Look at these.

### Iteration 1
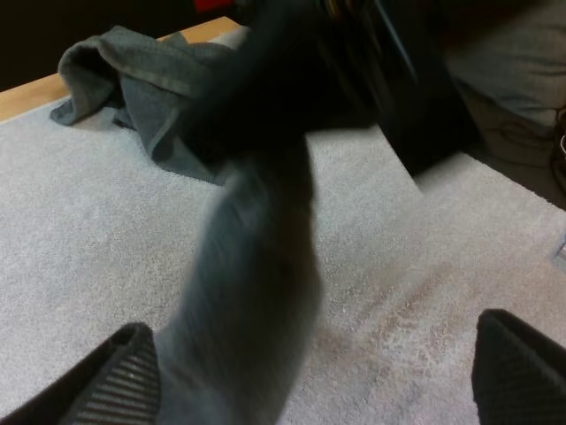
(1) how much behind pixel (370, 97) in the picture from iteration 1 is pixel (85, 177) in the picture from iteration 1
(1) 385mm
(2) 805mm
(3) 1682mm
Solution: (1)

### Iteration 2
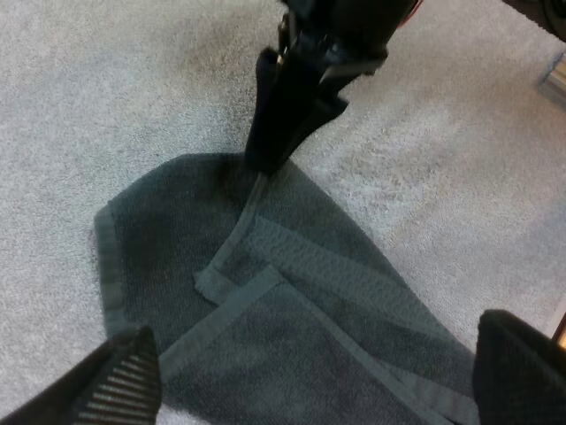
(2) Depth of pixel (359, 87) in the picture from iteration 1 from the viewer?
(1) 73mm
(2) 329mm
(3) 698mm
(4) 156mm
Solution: (4)
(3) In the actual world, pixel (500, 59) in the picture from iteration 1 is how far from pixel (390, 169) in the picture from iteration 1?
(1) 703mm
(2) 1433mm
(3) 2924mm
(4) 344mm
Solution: (1)
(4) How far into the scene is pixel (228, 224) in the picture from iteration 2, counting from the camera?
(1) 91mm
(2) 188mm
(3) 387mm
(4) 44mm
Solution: (3)
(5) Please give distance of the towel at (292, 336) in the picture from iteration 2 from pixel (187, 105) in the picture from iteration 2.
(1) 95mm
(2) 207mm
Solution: (2)
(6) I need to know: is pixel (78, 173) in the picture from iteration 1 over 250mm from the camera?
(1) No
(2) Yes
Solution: (2)
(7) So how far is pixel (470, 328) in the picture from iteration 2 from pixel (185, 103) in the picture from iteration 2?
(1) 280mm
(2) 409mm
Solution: (1)
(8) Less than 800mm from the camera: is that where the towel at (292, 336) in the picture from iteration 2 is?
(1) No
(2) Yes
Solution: (2)
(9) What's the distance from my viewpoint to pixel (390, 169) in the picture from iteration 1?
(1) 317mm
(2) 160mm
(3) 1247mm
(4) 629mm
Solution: (4)
